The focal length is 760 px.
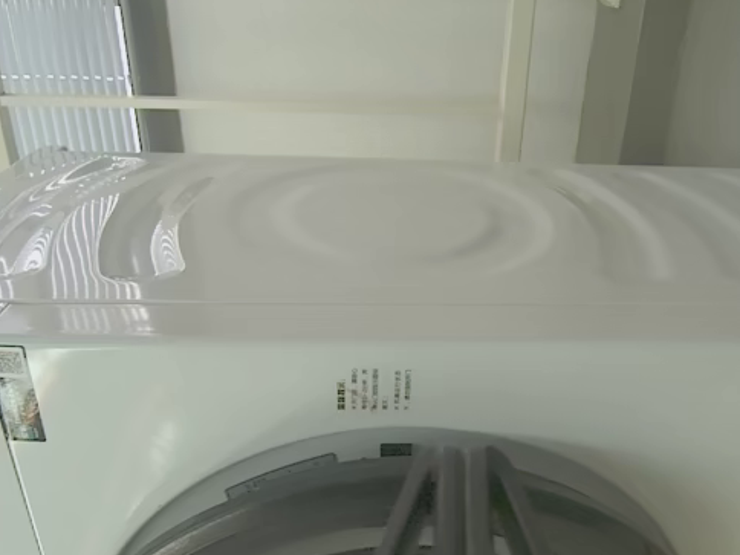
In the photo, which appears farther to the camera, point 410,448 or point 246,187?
point 246,187

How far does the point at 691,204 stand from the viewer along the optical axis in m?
0.766

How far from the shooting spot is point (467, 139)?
146.7cm

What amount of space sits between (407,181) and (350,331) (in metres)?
0.357

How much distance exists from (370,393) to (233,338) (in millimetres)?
91

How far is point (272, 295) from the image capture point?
52.4cm

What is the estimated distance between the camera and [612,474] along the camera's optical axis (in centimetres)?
50.3

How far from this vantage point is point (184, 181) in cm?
77.6

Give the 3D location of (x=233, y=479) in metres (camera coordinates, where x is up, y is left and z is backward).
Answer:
(-0.132, 0.092, -0.486)

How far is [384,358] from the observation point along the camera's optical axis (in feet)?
1.536

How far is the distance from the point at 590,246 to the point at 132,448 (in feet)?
1.276

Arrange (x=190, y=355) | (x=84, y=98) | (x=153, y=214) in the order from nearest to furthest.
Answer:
(x=190, y=355) → (x=153, y=214) → (x=84, y=98)

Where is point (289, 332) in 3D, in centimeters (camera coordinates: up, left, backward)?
(-3.5, 5.2, -47.3)

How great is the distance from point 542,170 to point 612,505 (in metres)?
0.481

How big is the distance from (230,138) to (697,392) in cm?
118.9

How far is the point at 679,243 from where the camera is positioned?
0.638m

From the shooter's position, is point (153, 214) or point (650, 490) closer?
point (650, 490)

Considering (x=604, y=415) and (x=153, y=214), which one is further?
(x=153, y=214)

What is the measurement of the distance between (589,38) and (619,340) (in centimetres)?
108.1

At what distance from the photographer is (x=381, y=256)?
594 mm

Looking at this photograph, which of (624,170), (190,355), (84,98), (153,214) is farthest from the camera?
(84,98)

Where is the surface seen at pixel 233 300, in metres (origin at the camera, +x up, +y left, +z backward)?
(-0.016, 0.093, -0.514)

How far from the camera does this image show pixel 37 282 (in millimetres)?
532
